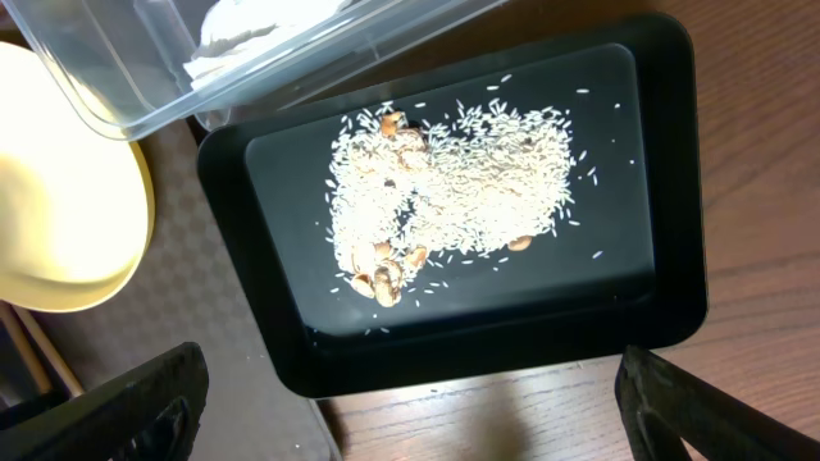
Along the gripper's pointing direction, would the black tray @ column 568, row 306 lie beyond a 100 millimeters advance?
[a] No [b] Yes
[b]
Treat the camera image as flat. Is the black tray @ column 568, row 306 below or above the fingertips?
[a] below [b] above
[b]
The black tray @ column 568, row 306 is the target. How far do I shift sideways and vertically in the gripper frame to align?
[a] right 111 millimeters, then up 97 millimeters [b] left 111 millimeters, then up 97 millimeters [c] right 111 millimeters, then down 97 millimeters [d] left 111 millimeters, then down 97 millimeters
[c]
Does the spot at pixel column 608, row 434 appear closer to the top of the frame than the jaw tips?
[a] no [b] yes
[a]
